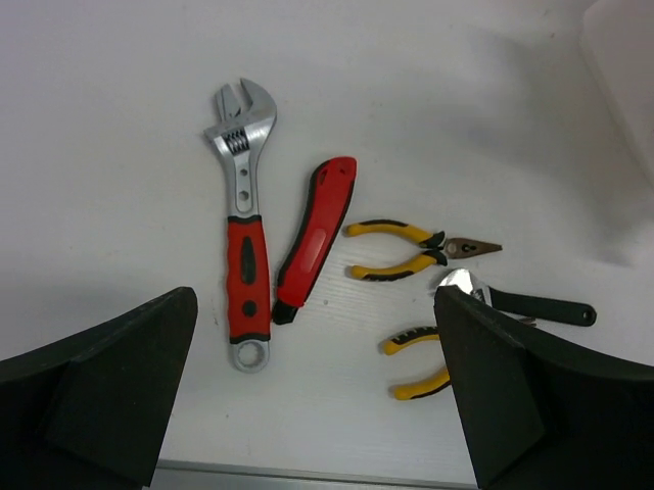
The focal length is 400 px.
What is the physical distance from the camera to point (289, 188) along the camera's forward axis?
36.2 cm

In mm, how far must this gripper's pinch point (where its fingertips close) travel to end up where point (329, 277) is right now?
213

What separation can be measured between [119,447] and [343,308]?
0.274 meters

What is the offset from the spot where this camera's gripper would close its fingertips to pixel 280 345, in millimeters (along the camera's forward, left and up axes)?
(197, 37, -66)

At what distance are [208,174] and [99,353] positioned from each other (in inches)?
11.02

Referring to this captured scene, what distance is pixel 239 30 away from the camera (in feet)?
1.206

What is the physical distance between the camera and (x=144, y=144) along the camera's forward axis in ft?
1.110

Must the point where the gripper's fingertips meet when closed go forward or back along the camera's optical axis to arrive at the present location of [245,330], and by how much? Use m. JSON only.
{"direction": "forward", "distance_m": 0.179}

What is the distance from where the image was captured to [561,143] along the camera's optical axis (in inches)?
17.14

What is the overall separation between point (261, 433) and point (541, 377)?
1.007ft

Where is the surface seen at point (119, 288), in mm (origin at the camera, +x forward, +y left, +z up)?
(322, 171, -31)

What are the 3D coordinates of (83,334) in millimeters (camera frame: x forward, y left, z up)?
(98, 61, -21)

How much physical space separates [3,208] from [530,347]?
1.243 ft

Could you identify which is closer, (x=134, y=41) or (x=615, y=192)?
(x=134, y=41)

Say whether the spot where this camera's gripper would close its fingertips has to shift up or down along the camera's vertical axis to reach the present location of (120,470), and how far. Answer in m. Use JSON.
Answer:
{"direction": "down", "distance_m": 0.037}

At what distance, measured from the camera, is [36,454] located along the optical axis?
0.070 metres

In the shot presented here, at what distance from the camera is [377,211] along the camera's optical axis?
0.379 metres

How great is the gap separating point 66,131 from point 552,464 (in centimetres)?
38.7

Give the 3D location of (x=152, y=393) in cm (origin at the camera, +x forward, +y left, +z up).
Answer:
(11.4, 5.1, -4.1)

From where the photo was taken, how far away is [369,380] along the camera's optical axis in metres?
0.361

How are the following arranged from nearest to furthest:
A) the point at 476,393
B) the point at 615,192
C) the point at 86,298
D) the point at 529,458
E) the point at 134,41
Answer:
the point at 529,458 → the point at 476,393 → the point at 86,298 → the point at 134,41 → the point at 615,192

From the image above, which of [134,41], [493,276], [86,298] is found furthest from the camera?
[493,276]

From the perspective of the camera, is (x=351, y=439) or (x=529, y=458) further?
(x=351, y=439)

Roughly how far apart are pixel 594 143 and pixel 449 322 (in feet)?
1.410

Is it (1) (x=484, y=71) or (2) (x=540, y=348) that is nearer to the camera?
(2) (x=540, y=348)

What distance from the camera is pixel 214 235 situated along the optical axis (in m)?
0.343

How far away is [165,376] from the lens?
122 mm
